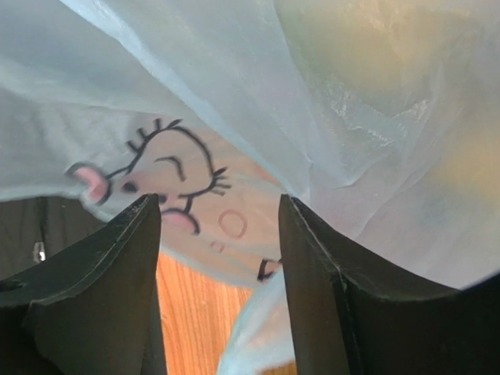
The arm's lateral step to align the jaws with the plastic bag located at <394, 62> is 0.091 metres to the right.
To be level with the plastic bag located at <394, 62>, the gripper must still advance 0.097 metres.
